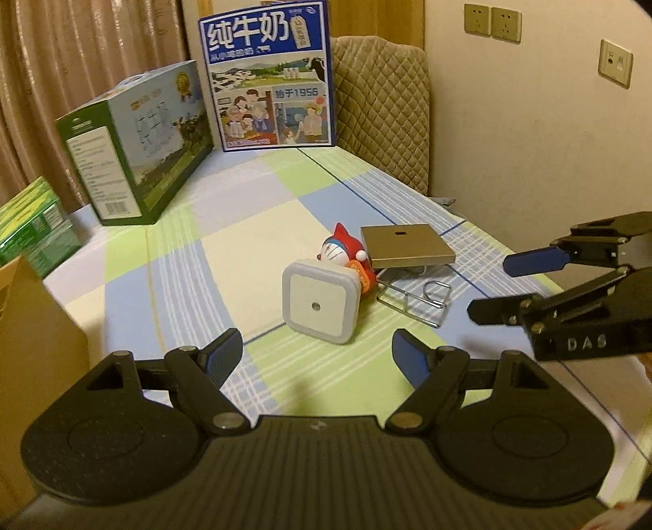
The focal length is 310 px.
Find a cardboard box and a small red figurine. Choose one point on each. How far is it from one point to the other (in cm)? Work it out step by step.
Cardboard box: at (134, 142), depth ≈ 34.3 cm
Small red figurine: at (340, 249), depth ≈ 28.3 cm
Offset across the image ≈ 31.5 cm
Depth offset = 34.3 - 28.3 = 6.0 cm
Straight-line distance = √(offset across the image² + depth offset²) = √(31.5² + 6.0²) = 32.1 cm
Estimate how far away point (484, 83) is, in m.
0.631
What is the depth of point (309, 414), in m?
0.214
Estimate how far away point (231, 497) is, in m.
0.038
